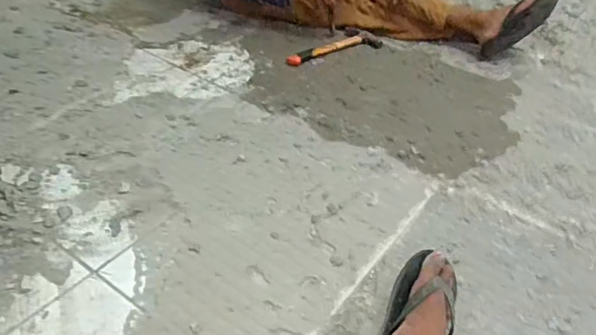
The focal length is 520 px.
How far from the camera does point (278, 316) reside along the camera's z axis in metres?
0.85

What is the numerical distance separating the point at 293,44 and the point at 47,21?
75.4 cm

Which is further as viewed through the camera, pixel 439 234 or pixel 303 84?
pixel 303 84

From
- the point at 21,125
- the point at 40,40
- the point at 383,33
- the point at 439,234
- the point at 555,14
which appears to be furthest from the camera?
the point at 555,14

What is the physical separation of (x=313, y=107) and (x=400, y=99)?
248 mm

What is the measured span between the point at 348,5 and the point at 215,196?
2.933 feet

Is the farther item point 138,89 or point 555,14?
point 555,14

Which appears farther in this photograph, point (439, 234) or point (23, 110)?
point (23, 110)

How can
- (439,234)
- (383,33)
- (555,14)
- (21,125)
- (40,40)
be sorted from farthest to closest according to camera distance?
(555,14) → (383,33) → (40,40) → (21,125) → (439,234)

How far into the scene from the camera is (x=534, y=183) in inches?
45.40

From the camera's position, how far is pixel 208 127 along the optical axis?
48.65 inches

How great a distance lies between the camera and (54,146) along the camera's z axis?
1148 millimetres

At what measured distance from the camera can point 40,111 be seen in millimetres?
1226

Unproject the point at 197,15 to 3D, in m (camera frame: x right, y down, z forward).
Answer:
(-0.325, -0.488, 1.689)

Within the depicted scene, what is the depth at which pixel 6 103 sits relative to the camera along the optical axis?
4.086ft

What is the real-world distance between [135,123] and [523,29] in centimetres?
110.7

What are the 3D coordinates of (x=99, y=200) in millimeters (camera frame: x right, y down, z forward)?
(-390, 65, 1026)

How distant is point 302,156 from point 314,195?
0.13 metres

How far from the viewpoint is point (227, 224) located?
39.43 inches

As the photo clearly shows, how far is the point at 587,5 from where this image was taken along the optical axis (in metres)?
1.97

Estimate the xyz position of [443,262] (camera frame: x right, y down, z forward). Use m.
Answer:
(0.235, 0.154, 0.845)

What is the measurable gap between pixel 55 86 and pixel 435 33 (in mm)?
1108

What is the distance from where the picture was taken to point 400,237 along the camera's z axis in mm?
994
